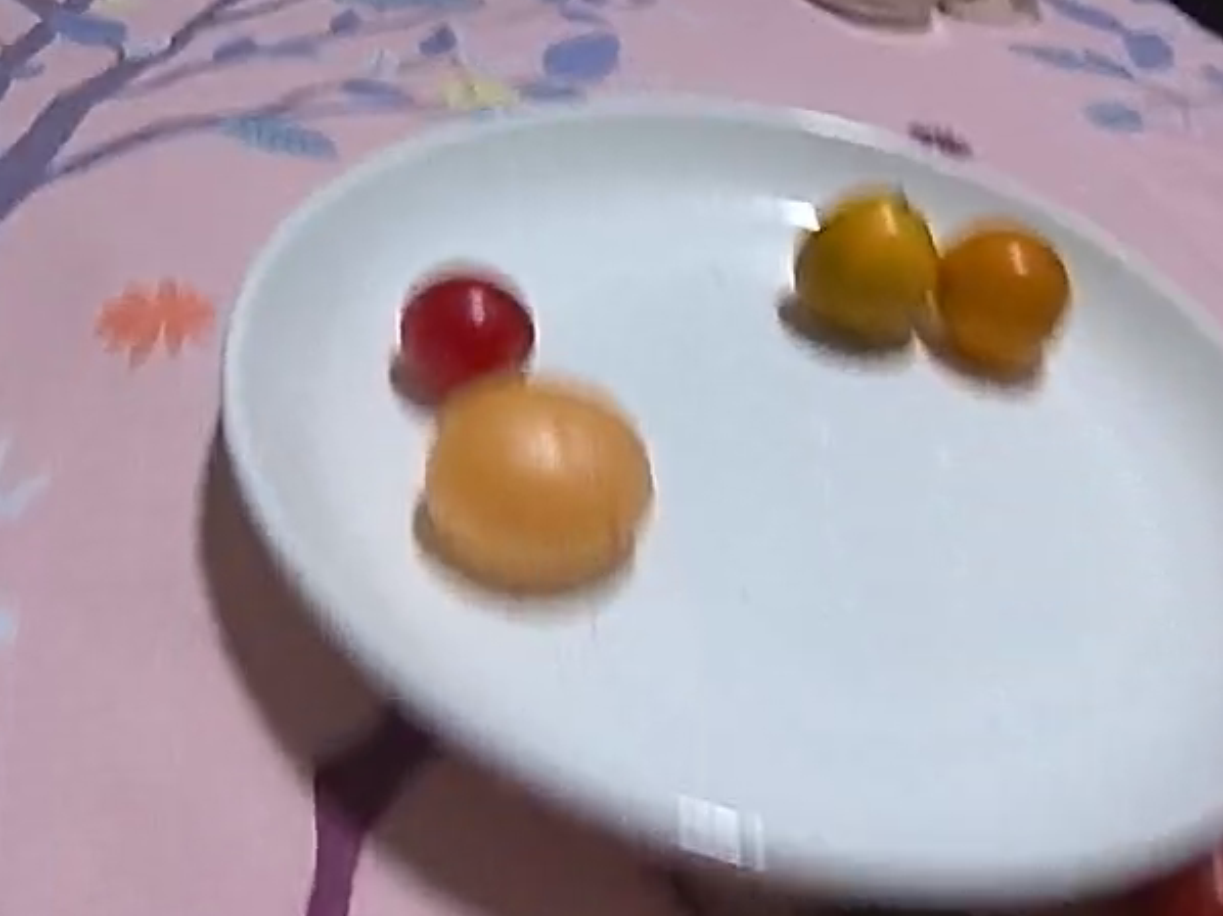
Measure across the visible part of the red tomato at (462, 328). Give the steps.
True size ≈ 3.1 cm
Edges: (396, 357), (524, 303)
Apparent size = √((524 - 396)² + (357 - 303)²) = 139 px
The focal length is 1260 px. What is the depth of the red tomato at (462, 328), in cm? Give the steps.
Distance from the camera = focal length × true size / apparent size = 1260 × 3.1 / 139 = 28.1 cm
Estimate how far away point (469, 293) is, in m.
0.272
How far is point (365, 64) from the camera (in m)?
0.438
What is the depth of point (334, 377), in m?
0.272
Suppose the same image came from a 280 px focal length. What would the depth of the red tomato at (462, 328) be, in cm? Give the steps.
Distance from the camera = focal length × true size / apparent size = 280 × 3.1 / 139 = 6.2 cm
